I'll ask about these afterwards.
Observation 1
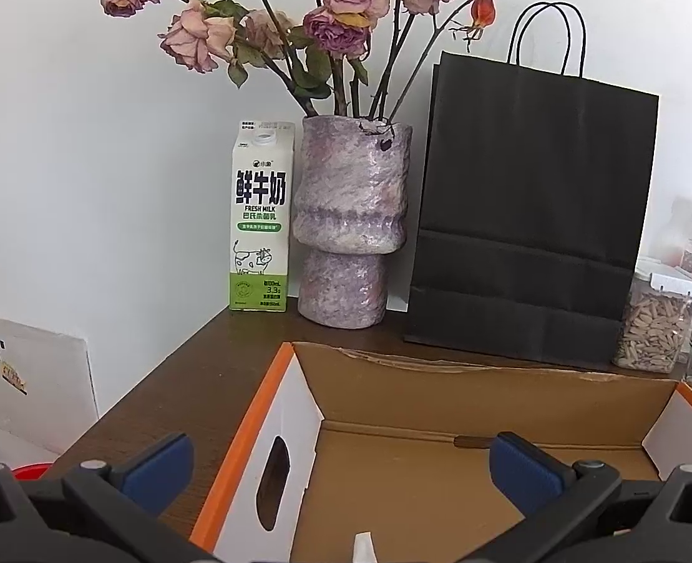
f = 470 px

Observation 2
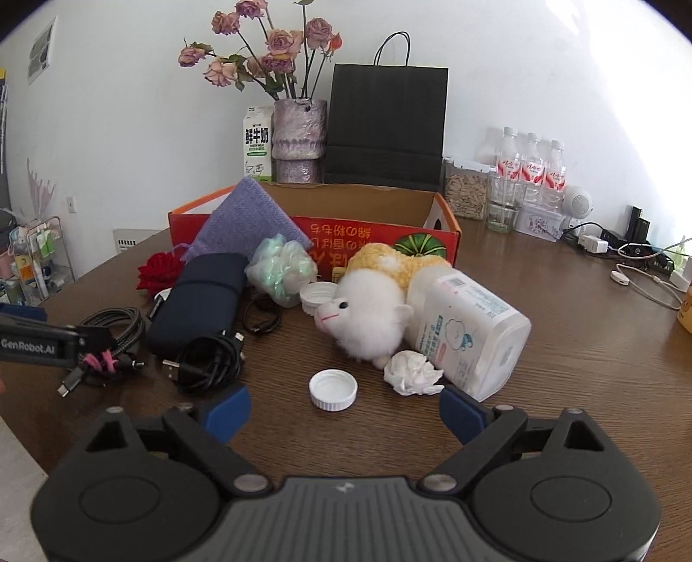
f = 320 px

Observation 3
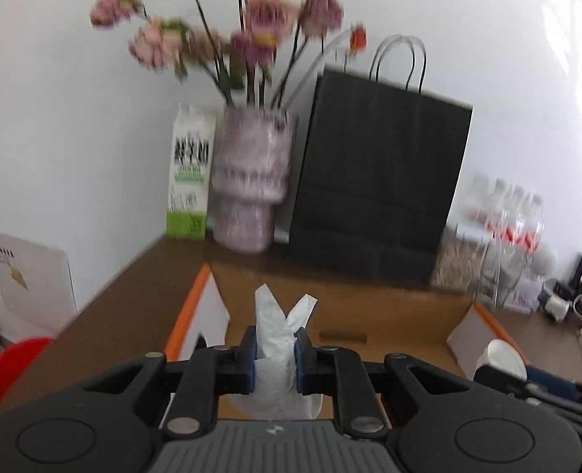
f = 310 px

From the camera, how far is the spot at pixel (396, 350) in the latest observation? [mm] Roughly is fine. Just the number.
344
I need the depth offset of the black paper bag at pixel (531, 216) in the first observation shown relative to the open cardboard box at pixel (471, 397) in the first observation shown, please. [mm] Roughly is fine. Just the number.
146
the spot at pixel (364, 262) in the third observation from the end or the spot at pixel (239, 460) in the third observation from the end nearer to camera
spot at pixel (239, 460) in the third observation from the end
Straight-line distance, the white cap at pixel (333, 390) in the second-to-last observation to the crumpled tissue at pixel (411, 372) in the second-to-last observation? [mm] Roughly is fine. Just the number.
51
